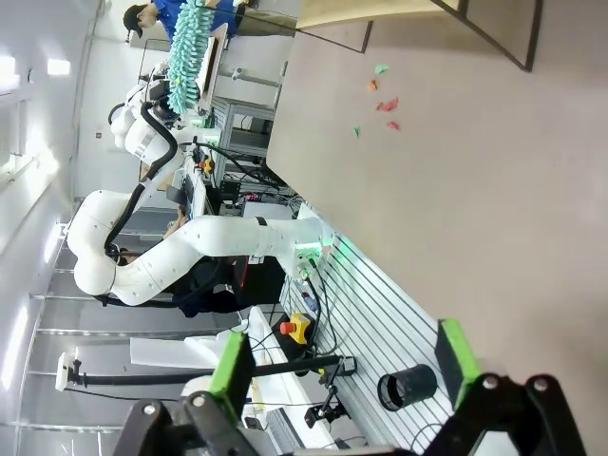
Compute the depth of pixel (123, 340) in camera coordinates.
=> 3.25 meters
What's the camera's distance to pixel (13, 311)?
=> 2.48 meters
What's the depth to pixel (93, 355)?
=> 2.95 meters
how far apart pixel (454, 92) and pixel (123, 340)
=> 3.73 meters
Along the viewing direction, how far away is pixel (308, 129)?
=> 0.84 meters
